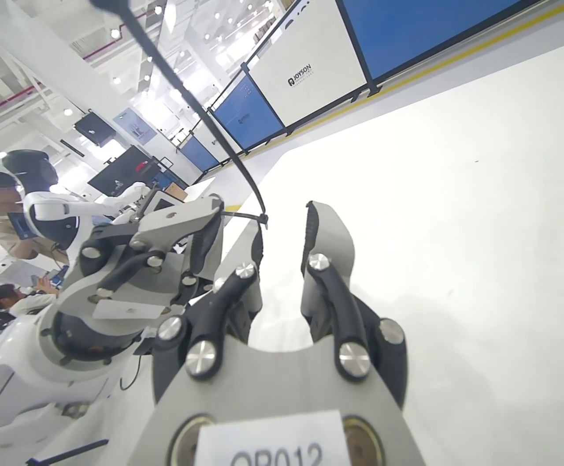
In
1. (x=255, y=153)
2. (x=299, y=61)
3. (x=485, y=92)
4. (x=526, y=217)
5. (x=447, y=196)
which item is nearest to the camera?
(x=526, y=217)

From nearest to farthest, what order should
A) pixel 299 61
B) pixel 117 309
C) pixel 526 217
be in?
1. pixel 117 309
2. pixel 526 217
3. pixel 299 61

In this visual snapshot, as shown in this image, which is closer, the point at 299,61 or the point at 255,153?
the point at 299,61

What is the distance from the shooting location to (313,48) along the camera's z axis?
2.006 metres

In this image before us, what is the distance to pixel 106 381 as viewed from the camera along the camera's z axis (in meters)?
0.183

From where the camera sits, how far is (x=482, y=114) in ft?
0.959

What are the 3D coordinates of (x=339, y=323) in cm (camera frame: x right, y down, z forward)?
(1.5, 3.4, 6.5)

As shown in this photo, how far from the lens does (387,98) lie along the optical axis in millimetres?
1847

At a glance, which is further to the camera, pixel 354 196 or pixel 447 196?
pixel 354 196

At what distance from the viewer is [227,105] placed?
301.6 centimetres

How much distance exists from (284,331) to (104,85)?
4.807 meters

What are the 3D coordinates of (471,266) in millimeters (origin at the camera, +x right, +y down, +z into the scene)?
(168, 44, 186)

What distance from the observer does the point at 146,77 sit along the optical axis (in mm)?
4383

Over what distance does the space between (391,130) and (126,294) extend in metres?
0.477

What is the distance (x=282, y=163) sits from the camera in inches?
25.75

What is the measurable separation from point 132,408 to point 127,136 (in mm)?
3930

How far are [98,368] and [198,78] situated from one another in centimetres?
588.6

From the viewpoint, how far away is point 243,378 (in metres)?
0.056

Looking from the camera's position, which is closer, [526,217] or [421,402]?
[421,402]

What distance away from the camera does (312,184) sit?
0.457 m

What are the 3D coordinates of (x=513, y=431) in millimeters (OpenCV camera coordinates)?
(134, 129, 117)

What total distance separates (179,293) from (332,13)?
8.221 ft

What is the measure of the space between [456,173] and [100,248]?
0.364m
